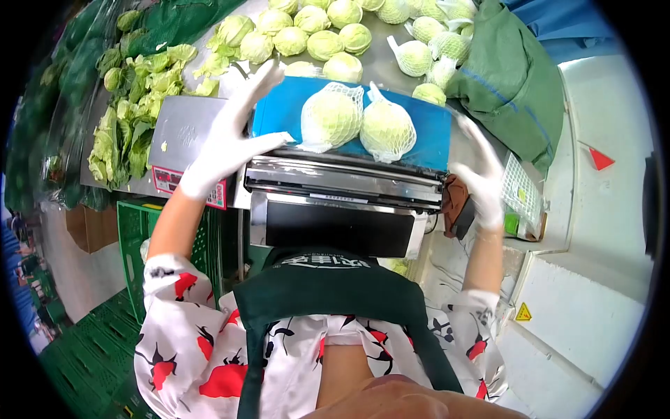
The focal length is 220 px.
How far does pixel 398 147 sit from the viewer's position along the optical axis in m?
0.382

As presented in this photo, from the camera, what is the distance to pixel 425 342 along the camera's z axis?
7.88 inches

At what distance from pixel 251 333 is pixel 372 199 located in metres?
0.426

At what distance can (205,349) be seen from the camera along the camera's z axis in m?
0.150

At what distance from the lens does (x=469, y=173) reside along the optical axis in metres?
0.253

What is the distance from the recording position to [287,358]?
16.3 centimetres

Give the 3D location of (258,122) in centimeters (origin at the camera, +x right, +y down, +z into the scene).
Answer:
(-16.2, -19.2, 43.6)

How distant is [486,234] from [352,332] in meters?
0.273

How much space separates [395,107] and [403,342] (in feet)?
1.264

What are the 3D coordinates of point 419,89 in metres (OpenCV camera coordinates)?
(0.272, -0.362, 0.547)

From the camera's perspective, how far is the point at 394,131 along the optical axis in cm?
36.1

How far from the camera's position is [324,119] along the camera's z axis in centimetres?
34.5

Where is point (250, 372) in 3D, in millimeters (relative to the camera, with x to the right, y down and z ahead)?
(-75, 155, 148)

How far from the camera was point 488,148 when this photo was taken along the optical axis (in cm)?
24.2

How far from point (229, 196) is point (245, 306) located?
464 mm

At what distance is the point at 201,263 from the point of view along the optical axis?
2.330 ft
